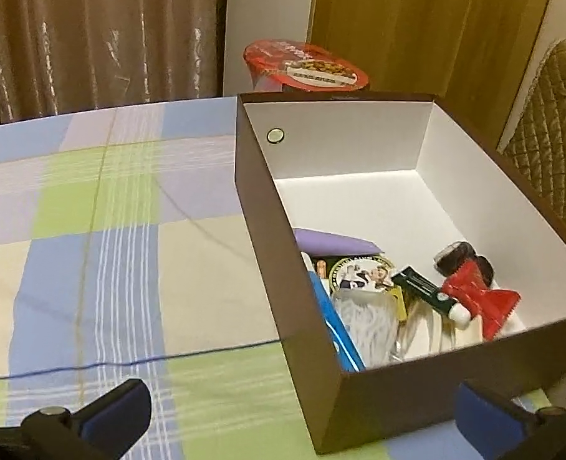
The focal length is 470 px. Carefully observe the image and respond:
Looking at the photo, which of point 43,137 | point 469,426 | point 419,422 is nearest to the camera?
point 469,426

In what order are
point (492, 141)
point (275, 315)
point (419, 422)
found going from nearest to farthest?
point (419, 422) → point (275, 315) → point (492, 141)

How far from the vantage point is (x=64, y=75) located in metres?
1.425

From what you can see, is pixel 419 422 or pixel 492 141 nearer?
pixel 419 422

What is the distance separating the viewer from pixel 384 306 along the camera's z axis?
14.62 inches

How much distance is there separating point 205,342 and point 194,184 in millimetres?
226

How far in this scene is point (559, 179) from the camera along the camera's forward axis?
0.749 metres

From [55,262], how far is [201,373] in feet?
0.665

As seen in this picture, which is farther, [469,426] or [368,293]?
[368,293]

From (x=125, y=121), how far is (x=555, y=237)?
581 millimetres

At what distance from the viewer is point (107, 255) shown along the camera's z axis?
17.66 inches

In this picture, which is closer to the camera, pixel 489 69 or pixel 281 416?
pixel 281 416

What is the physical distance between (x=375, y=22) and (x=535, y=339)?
632mm

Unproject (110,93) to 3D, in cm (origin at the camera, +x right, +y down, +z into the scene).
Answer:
(-61.3, -49.3, 153.3)

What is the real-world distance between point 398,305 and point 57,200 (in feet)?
1.312

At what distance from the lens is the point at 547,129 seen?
77.2cm

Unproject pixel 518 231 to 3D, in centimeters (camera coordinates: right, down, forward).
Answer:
(23.0, -0.2, 41.3)

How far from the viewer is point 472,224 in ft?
1.616

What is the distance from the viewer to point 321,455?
0.311m

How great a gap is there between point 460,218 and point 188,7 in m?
1.231

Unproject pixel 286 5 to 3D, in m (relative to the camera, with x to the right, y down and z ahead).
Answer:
(0.003, -0.433, 0.822)

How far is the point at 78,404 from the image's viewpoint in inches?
12.73

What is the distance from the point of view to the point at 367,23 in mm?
733
